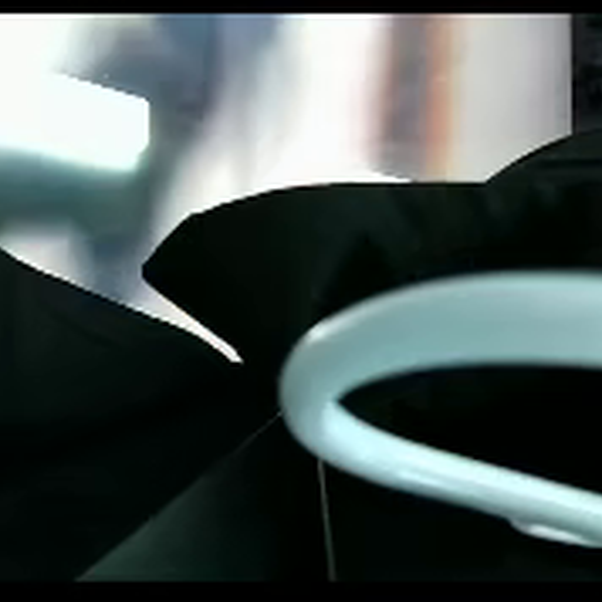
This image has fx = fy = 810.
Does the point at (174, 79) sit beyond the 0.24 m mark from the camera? Yes
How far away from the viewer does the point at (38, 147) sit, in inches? 12.4 in
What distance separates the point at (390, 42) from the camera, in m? 0.441 m
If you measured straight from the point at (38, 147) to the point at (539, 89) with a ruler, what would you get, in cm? 34.7 cm
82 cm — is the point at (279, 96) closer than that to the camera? Yes
